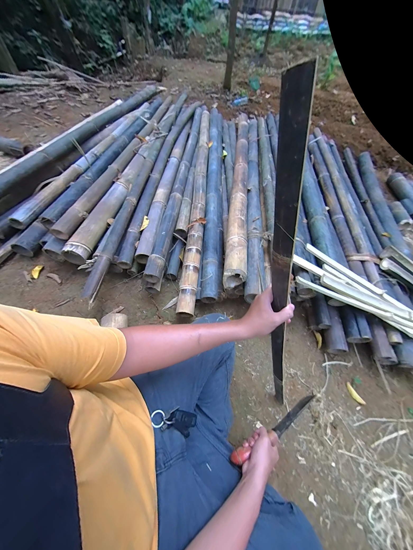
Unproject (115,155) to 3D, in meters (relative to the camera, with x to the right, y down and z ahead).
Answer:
(-0.605, -0.796, 1.270)

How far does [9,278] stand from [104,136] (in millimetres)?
1371

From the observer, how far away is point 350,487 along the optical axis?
0.63 meters

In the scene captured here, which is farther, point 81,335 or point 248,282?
point 248,282

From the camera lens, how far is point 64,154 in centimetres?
125.9

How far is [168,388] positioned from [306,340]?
27.59 inches

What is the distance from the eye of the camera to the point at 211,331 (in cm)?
40.0

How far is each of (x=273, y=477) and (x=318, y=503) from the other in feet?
0.47

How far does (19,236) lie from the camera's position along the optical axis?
36.45 inches

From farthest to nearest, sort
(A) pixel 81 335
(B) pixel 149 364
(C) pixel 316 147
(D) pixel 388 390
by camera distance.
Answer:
(C) pixel 316 147
(D) pixel 388 390
(B) pixel 149 364
(A) pixel 81 335

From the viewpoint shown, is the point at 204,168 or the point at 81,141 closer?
the point at 204,168

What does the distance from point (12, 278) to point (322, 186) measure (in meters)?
2.03

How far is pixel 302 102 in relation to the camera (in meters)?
0.21

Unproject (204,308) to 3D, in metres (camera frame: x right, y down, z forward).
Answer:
(-0.008, 0.162, 0.914)

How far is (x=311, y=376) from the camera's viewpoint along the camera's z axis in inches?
31.84

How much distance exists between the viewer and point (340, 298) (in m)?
0.79

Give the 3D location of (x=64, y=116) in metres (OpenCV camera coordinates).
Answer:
(-1.481, -1.661, 1.988)

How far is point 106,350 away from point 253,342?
686 millimetres

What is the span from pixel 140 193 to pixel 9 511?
1.16 m

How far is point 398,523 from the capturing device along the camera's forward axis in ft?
1.93

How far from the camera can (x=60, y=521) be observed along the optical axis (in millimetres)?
147

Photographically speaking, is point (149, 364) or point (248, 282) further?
point (248, 282)

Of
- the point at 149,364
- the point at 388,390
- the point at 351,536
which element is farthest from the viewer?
the point at 388,390
